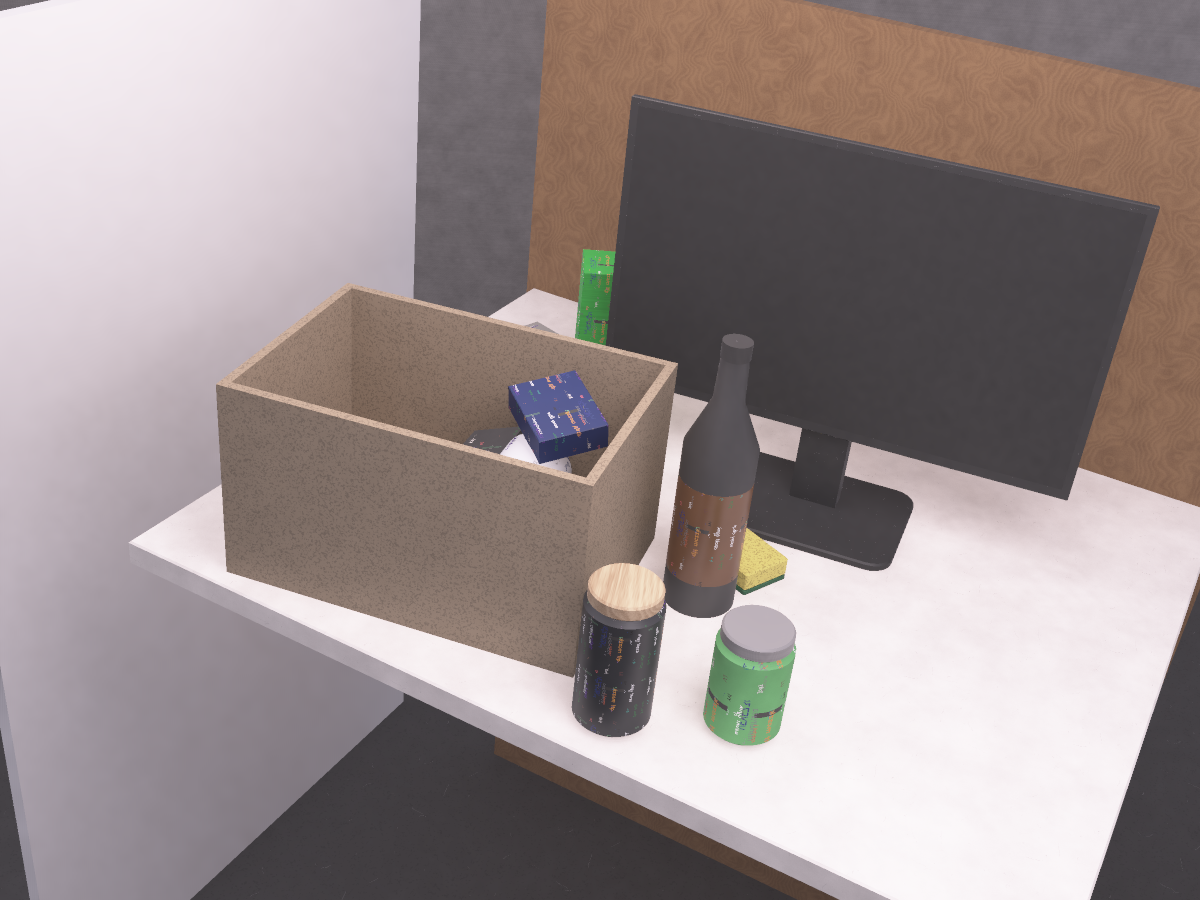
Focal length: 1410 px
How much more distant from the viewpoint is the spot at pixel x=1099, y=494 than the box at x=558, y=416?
0.34 meters
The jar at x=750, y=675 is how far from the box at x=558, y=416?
0.33 meters
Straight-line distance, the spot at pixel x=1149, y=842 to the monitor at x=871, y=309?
1.53 meters
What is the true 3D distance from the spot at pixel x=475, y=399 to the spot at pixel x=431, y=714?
1.25 meters
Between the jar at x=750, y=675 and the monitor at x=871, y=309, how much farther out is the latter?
0.25 meters
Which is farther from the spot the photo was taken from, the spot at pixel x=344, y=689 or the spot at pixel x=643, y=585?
The spot at pixel x=344, y=689
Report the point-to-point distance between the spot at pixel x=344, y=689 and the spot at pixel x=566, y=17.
1.22 meters
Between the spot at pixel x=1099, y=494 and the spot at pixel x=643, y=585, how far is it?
0.76 meters
